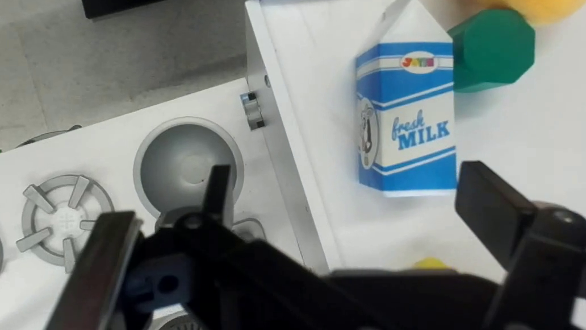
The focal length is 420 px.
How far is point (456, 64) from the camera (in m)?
0.220
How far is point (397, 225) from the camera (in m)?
0.248
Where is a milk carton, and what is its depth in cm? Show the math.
Location: (405, 76)
Endpoints: (357, 94), (452, 90)
Apparent size = √((452 − 357)² + (94 − 90)²) = 95 px
True size ≈ 4.9 cm
Distance = focal length × true size / apparent size = 420 × 4.9 / 95 = 21.7 cm
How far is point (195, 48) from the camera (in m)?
1.097
